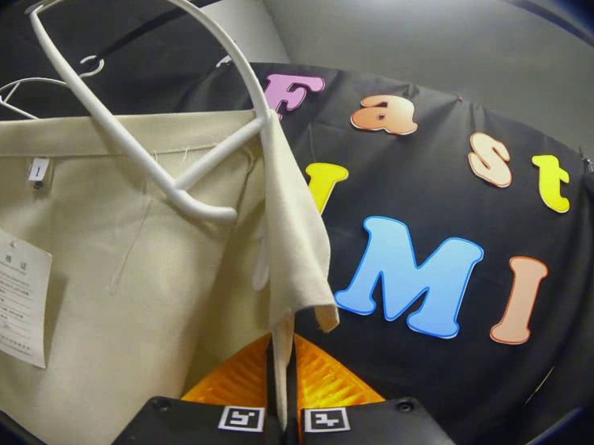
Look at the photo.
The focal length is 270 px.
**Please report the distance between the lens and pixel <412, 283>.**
Roughly 55.6 centimeters from the viewpoint.

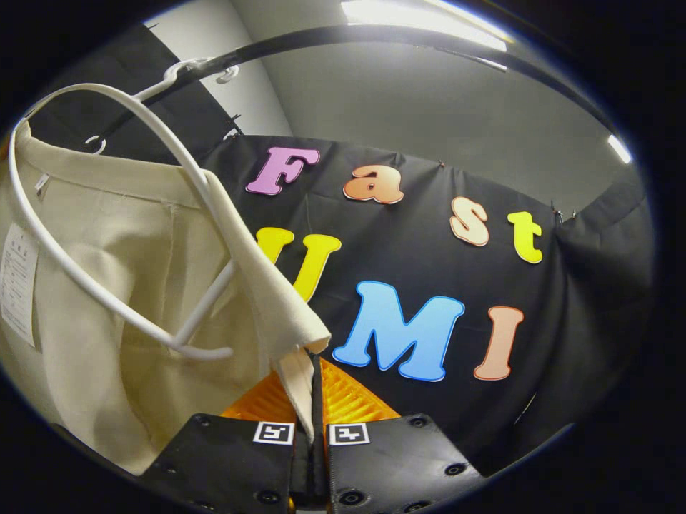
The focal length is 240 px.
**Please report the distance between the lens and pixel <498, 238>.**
Roughly 71.4 centimeters from the viewpoint.

